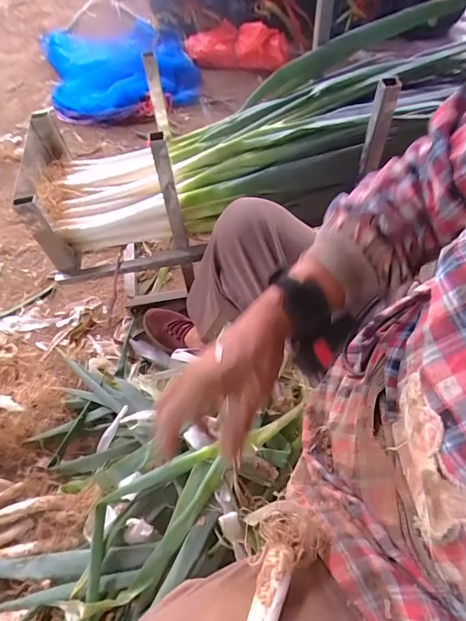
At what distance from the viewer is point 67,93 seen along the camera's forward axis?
126.2cm

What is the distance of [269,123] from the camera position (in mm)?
644

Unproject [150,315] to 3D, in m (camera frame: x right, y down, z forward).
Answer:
(-0.185, 0.011, 0.852)

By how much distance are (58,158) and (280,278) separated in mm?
694

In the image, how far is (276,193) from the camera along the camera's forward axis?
26.93 inches

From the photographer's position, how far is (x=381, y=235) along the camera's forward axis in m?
0.319

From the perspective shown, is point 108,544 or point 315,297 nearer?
point 315,297

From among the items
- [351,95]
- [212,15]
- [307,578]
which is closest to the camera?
[307,578]

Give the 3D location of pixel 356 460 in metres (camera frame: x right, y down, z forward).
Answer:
(0.112, 0.135, 0.344)

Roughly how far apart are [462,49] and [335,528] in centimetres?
71.7

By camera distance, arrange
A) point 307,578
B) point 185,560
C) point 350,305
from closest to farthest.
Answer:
point 307,578 < point 350,305 < point 185,560

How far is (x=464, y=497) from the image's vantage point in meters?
0.201

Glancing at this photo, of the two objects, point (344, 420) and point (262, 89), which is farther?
point (262, 89)

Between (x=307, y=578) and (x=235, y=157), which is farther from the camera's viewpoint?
(x=235, y=157)

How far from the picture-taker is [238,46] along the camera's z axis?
0.947 metres

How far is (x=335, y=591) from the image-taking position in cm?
28.4

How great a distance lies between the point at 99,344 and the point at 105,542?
399mm

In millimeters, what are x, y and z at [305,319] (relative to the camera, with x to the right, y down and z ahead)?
(66, 8, 347)

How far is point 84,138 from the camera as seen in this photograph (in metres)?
1.204

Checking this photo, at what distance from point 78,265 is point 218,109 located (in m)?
0.634

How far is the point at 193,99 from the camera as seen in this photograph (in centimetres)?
109.2

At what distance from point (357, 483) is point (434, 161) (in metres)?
0.271

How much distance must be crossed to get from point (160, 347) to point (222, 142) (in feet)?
1.421
